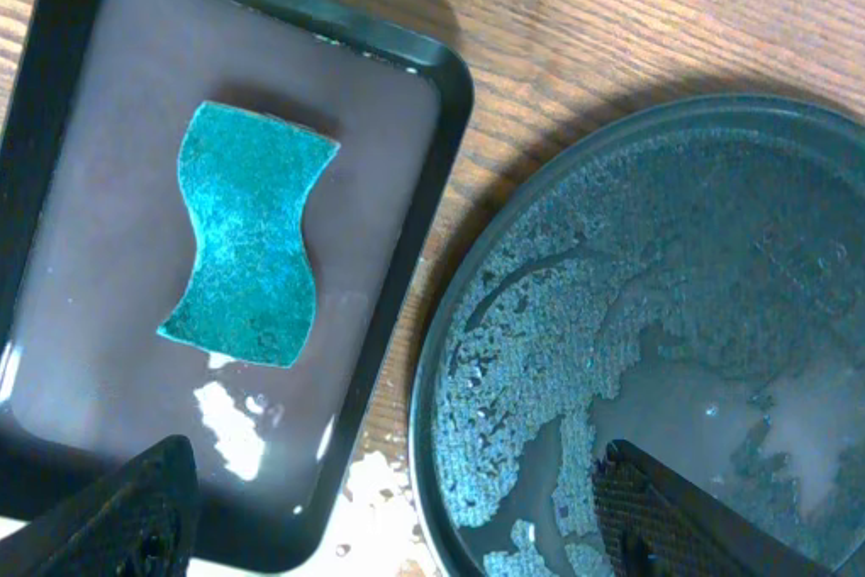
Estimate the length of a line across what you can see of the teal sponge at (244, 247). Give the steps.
Physical span: about 11.4 cm
Opposite edges: (229, 357), (263, 115)
Span in pixels = sqrt((263 - 229)^2 + (357 - 115)^2) = 244 px
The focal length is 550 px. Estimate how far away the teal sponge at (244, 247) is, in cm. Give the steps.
Depth = focal length * physical span / span in pixels = 550 * 11.4 / 244 = 25.7 cm
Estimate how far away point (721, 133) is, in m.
0.30
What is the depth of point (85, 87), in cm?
26.4
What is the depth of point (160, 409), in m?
0.29
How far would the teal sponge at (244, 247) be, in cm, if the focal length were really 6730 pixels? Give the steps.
Depth = focal length * physical span / span in pixels = 6730 * 11.4 / 244 = 314.4 cm
